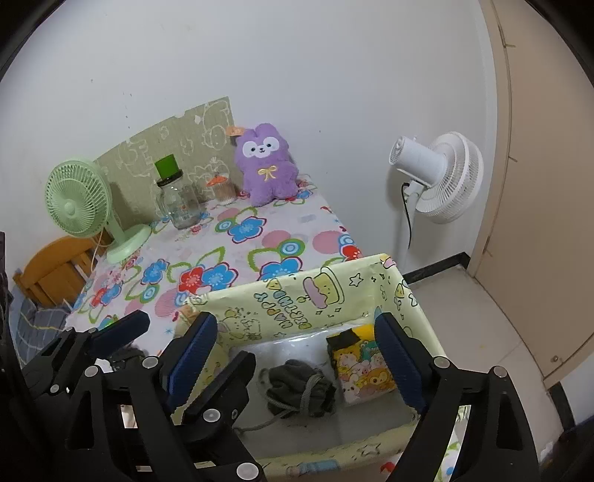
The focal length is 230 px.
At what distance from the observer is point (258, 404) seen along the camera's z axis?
19.2 cm

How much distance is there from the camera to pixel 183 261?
0.429 meters

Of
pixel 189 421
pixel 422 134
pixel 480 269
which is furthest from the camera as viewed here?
pixel 480 269

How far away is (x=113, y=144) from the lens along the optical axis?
465 mm

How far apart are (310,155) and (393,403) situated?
639mm

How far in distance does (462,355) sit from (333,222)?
937 millimetres

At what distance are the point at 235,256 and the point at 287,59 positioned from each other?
53.2cm

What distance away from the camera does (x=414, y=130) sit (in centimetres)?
61.9

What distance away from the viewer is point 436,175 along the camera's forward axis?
519mm

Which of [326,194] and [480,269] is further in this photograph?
[480,269]

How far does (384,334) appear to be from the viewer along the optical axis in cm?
10.1

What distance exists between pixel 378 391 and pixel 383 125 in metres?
0.717

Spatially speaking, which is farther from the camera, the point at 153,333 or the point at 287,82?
the point at 287,82

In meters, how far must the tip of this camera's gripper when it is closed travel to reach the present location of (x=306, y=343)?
0.124

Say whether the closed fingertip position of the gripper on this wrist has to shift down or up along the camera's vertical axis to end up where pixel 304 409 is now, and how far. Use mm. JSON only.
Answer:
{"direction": "down", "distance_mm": 94}

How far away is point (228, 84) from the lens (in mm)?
465

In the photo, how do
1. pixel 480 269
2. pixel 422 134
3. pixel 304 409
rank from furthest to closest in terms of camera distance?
pixel 480 269
pixel 422 134
pixel 304 409

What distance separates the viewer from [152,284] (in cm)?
39.1

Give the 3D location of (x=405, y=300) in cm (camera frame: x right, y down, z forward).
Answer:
(8.5, 3.5, 15.9)

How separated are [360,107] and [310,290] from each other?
2.025 feet

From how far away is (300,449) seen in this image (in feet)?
0.496

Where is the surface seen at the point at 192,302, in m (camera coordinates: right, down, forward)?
(-0.096, 0.045, 0.195)

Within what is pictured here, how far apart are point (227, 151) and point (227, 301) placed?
52.4 centimetres

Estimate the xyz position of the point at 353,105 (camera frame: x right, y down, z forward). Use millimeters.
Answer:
(170, -438, 553)

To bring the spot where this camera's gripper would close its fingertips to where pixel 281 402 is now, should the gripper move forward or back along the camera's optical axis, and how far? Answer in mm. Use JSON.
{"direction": "forward", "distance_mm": 40}

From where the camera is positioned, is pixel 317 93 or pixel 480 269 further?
pixel 480 269

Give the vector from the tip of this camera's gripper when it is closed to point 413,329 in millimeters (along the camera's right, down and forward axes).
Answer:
(85, 18, 15)
